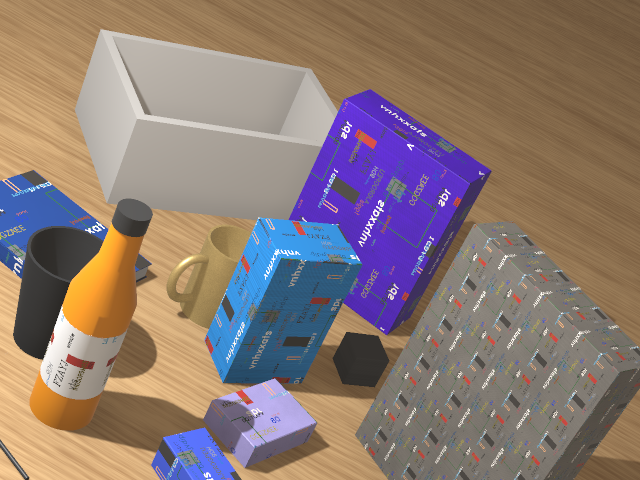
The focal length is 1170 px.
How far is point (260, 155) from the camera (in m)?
1.404
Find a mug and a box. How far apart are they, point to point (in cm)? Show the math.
Mug: pixel (208, 273), depth ≈ 122.6 cm
Box: pixel (281, 301), depth ≈ 114.9 cm
Gap in the image plane ≈ 8.3 cm
Depth gap = 122.6 − 114.9 = 7.7 cm
Total distance = √(gap in the image plane² + depth gap²) = √(8.3² + 7.7²) = 11.3 cm
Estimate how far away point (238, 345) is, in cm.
117.1
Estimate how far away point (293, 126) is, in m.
1.602
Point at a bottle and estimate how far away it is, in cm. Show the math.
Pixel: (91, 325)
Edge pixels: (63, 302), (128, 326)
Size in the image = √((128 − 63)² + (326 − 302)²) = 69 px
True size ≈ 5.9 cm
Distance from the camera = focal length × true size / size in the image = 1170 × 5.9 / 69 = 100.0 cm
